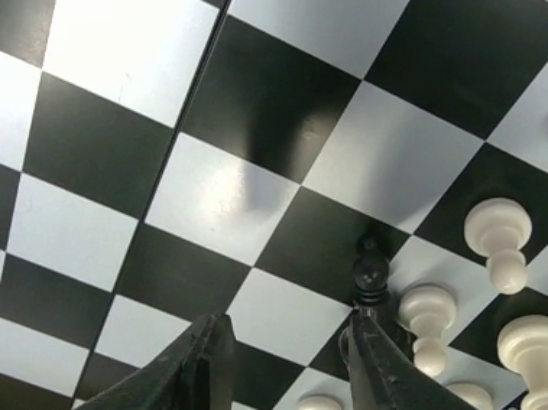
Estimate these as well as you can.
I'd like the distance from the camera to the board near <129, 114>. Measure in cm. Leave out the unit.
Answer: 15.1
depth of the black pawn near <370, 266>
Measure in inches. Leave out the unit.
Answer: 6.3
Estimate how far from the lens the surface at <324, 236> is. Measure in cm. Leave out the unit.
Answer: 16.4
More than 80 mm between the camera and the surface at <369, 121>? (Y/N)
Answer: Y
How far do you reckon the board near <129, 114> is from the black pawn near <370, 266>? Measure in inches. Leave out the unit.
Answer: 2.8
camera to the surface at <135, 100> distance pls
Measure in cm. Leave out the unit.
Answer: 14.8
